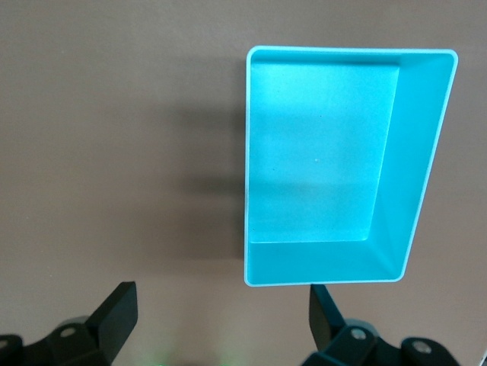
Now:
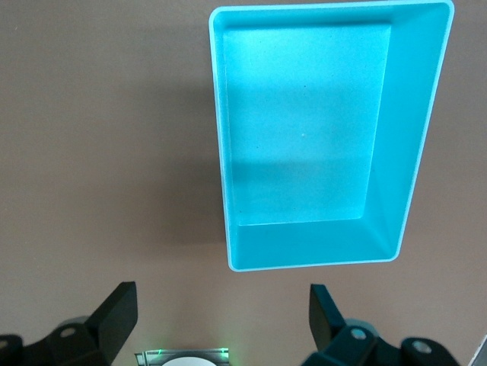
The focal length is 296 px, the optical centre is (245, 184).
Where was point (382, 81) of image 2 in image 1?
[390, 115]
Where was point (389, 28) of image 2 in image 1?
[397, 69]
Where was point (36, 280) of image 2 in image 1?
[47, 290]
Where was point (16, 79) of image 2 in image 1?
[56, 96]
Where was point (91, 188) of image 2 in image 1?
[113, 201]
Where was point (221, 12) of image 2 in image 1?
[258, 49]
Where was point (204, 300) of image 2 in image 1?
[211, 316]
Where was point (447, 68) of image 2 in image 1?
[447, 106]
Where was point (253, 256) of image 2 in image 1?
[266, 272]
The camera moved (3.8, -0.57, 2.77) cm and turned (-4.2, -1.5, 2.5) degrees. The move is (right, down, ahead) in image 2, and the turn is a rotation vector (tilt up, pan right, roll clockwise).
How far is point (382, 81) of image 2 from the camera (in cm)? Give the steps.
Same point in image 1: (390, 115)
Lens distortion: small
With the camera's turn undone = (390, 115) rotated by (4.2, 1.5, -2.5) degrees = (399, 84)
Disparity in x = 399 − 382 = 17 px
Pixels from centre = 399 − 245 = 154 px
Depth = (focal length × move right − pixels from centre × move ahead) / disparity = (296 × 3.8 − 154 × 2.77) / 17 = (1124.8 − 426.58) / 17 = 698.22 / 17 = 41.1 cm
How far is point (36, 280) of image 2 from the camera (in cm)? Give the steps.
Same point in image 1: (47, 290)
Lens distortion: small
With the camera's turn undone = (47, 290) rotated by (4.2, 1.5, -2.5) degrees = (67, 273)
Disparity in x = 67 − 36 = 31 px
Pixels from centre = 67 − 245 = -178 px
Depth = (focal length × move right − pixels from centre × move ahead) / disparity = (296 × 3.8 − (-178) × 2.77) / 31 = (1124.8 − (-493.06)) / 31 = 1617.86 / 31 = 52.2 cm
